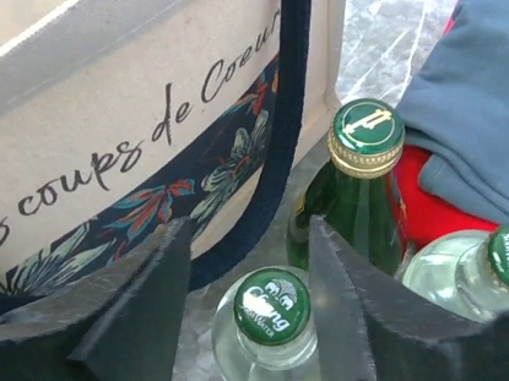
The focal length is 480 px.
- To bring the green-capped bottle near (355,191) to the middle of the view, should the image content be dragged right or left?
- Left
- With x counting up from the image's left edge, would assigning the green cap near (272,299)'s x to the green-capped bottle near (355,191) by mistake give an x that is too large or too small?
- Too small
- In image coordinates where x increases rightward, what sign, positive or negative, does the horizontal displacement from the green cap near (272,299) to the bottle cap near (368,130) have?
- Positive
